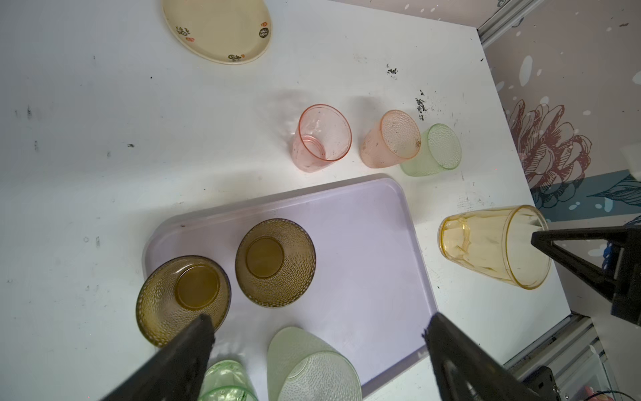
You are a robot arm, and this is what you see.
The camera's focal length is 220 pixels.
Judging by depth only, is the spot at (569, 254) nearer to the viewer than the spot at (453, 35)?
Yes

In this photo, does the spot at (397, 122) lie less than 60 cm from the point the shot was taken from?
Yes

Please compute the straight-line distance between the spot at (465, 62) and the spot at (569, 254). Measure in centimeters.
The direct distance between the spot at (465, 62) and the spot at (569, 254) works out to 50.1 cm.

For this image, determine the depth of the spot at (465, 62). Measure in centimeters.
In this image, the depth of the spot at (465, 62) is roughly 56.1 cm.

